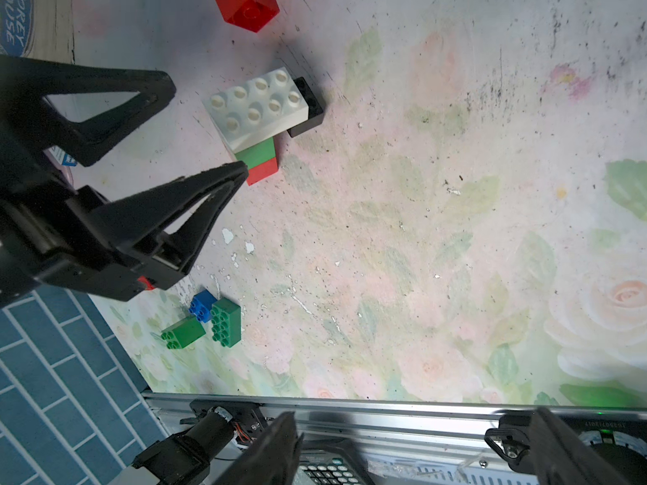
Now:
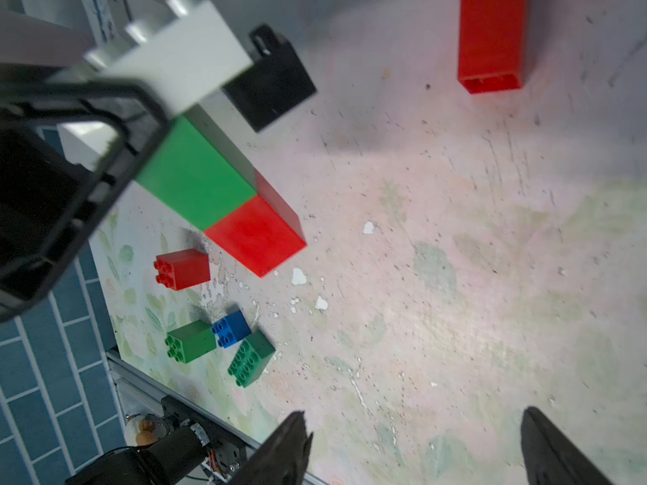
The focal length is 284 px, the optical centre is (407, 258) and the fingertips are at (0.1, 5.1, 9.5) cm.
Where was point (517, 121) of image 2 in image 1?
[288, 35]
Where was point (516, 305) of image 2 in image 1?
[350, 167]
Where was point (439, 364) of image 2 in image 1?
[332, 244]
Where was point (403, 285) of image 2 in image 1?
[286, 197]
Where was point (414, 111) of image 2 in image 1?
[233, 63]
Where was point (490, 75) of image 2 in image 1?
[238, 5]
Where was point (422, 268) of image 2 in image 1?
[290, 176]
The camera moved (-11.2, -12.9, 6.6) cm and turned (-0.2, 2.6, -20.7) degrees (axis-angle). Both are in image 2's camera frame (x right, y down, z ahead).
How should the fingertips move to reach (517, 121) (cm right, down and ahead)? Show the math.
Same point in image 1: (288, 35)
Lens distortion: small
Corrected for the turn = (288, 35) rotated by (0.2, -2.6, 20.7) degrees = (361, 0)
Disparity in x = 361 - 517 = -156 px
Pixels from centre = 361 - 407 = -46 px
Depth = (focal length · move right - pixels from centre · move ahead) / disparity = (284 · (-11.2) - (-46) · 6.6) / (-156) = (-3180.8 - (-303.6)) / (-156) = -2877.2 / (-156) = 18.4 cm
Right of the camera ≈ 7.2 cm
Down from the camera ≈ -8.4 cm
From the fingertips = (right, down, depth) - fingertips = (7.2, -8.4, 18.4) - (0.1, 5.1, 9.5) = (7.1, -13.5, 8.9) cm
Between the fingers? no
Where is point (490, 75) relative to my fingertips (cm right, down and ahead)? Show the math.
Same point in image 1: (238, 5)
Lens distortion: small
Corrected for the turn = (238, 5) rotated by (0.2, -2.6, 20.7) degrees = (324, -49)
Disparity in x = 324 - 490 = -166 px
Pixels from centre = 324 - 407 = -83 px
Depth = (focal length · move right - pixels from centre · move ahead) / disparity = (284 · (-11.2) - (-83) · 6.6) / (-166) = (-3180.8 - (-547.8)) / (-166) = -2633 / (-166) = 15.9 cm
Right of the camera ≈ 4.6 cm
Down from the camera ≈ -9.6 cm
From the fingertips = (right, down, depth) - fingertips = (4.6, -9.6, 15.9) - (0.1, 5.1, 9.5) = (4.5, -14.7, 6.4) cm
Between the fingers? no
